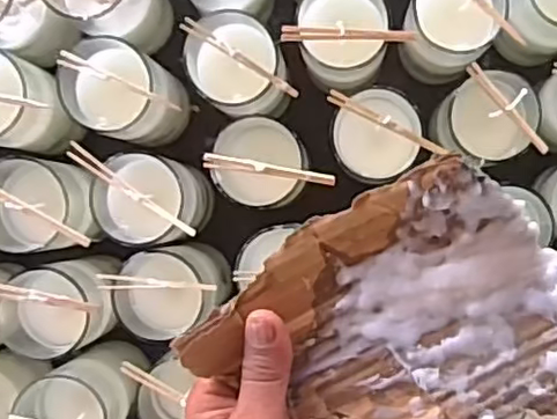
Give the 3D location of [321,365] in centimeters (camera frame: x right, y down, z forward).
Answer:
(2.1, 7.7, 34.0)

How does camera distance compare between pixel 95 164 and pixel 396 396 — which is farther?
pixel 95 164

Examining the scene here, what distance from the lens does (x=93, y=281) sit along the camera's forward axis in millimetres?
527

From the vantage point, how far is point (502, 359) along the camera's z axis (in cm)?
31.8

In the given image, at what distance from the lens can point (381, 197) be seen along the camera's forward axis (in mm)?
319

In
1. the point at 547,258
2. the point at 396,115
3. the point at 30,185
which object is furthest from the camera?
the point at 30,185

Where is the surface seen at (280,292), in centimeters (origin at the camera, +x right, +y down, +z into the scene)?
(0.1, 4.0, 33.3)

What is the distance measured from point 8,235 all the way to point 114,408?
0.148 meters

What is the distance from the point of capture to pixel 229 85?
1.775 ft

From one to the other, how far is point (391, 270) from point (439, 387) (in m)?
0.060

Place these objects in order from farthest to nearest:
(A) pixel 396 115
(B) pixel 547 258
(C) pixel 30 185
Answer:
(C) pixel 30 185
(A) pixel 396 115
(B) pixel 547 258

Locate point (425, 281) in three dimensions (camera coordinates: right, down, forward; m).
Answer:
(0.070, 0.034, 0.326)

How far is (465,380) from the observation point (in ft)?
1.051

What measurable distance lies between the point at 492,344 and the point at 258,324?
0.111 metres

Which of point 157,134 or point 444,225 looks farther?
point 157,134

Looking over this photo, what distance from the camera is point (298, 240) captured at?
33.0 centimetres

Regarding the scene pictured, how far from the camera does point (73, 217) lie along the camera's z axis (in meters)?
0.534

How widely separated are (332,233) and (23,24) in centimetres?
34.4

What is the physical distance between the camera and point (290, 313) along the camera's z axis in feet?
1.098

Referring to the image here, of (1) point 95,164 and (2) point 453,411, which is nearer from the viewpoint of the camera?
(2) point 453,411

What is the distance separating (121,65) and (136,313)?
181 mm

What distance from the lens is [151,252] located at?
0.510 metres

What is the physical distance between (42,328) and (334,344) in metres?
0.290
